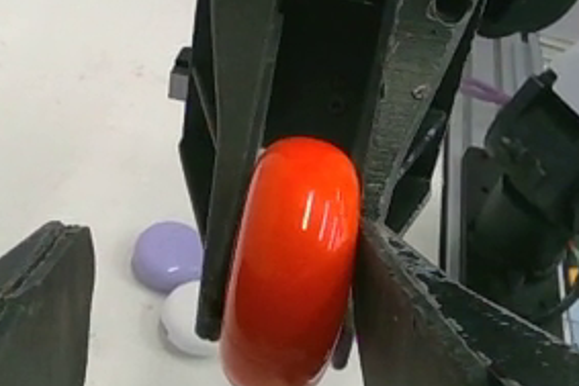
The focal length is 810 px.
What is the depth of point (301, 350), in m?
0.132
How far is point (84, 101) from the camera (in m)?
0.636
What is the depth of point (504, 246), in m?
0.558
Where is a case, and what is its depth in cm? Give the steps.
Position in the image: (293, 272)
Opposite edges: (234, 259), (351, 280)
Size in pixels = sqrt((351 - 234)^2 + (280 - 259)^2) = 119 px
Actual size: about 2.0 cm
Distance from the camera = focal length * actual size / size in pixels = 810 * 2.0 / 119 = 13.6 cm
